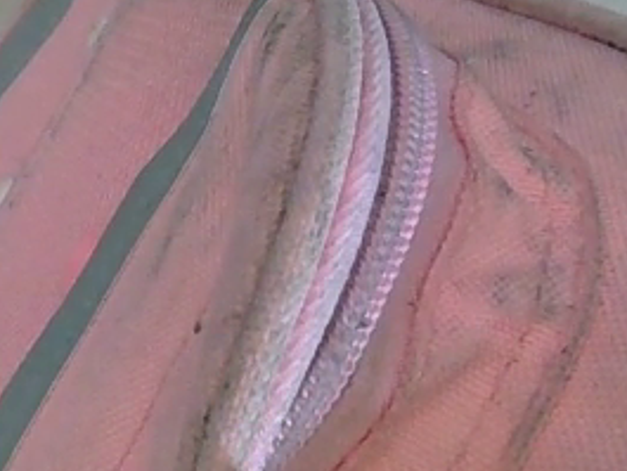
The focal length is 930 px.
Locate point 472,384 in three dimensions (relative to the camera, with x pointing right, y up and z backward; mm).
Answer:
(19, -18, -119)

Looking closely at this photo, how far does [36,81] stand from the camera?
0.344 meters

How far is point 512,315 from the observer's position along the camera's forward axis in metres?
0.122

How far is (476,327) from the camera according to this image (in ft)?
0.399

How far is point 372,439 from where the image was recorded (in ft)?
0.379

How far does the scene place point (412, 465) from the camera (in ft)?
0.376

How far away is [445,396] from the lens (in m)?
0.118

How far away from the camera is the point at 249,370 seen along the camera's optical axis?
0.292ft

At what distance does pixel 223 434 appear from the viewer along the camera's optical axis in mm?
86

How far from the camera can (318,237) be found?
0.096 m
